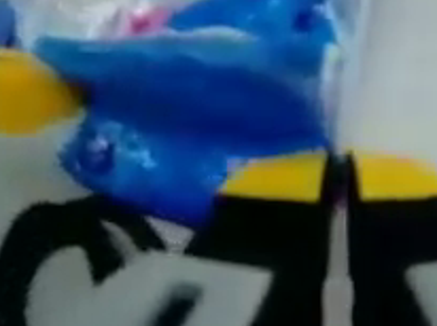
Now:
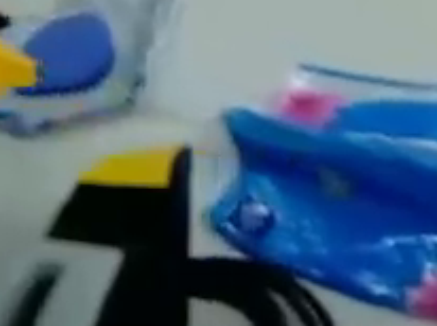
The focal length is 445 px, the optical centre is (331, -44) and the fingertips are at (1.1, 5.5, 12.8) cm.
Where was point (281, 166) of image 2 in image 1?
[115, 94]
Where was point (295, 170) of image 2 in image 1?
[128, 96]
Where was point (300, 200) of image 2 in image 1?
[130, 123]
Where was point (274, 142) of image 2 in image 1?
[96, 71]
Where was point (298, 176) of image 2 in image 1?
[131, 102]
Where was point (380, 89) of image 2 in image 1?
out of view
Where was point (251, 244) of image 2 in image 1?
[95, 180]
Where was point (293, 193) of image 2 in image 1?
[130, 121]
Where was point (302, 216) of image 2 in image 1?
[133, 141]
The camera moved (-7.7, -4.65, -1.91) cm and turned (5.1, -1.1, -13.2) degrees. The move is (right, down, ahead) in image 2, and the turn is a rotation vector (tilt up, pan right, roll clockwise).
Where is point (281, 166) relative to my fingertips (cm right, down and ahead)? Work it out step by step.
Match in image 1: (115, 94)
Lens distortion: too large to triangulate
Estimated depth ≈ 17.5 cm
Right of the camera ≈ -2.2 cm
Down from the camera ≈ 9.0 cm
From the fingertips = (right, down, depth) - fingertips = (-2.2, 9.0, 17.5) - (1.1, 5.5, 12.8) = (-3.3, 3.5, 4.7) cm
Between the fingers? no
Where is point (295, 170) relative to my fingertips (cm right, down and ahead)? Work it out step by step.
Match in image 1: (128, 96)
Lens distortion: too large to triangulate
Estimated depth ≈ 17.4 cm
Right of the camera ≈ -1.5 cm
Down from the camera ≈ 9.2 cm
From the fingertips = (right, down, depth) - fingertips = (-1.5, 9.2, 17.4) - (1.1, 5.5, 12.8) = (-2.6, 3.7, 4.6) cm
Between the fingers? no
